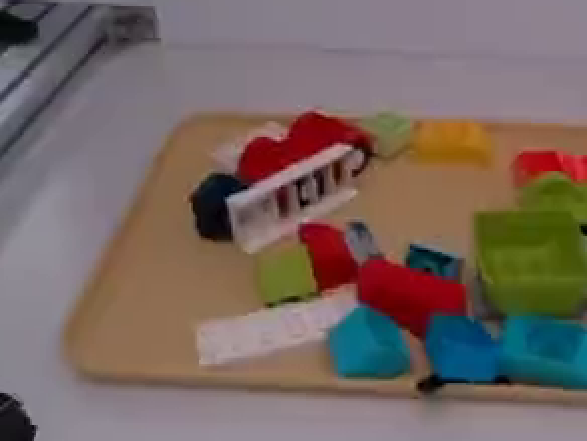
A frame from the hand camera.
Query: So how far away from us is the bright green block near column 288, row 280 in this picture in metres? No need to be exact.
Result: 0.48 m
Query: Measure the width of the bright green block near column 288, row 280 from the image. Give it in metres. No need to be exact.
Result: 0.03 m
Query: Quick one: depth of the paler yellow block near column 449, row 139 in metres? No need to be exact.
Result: 0.61 m
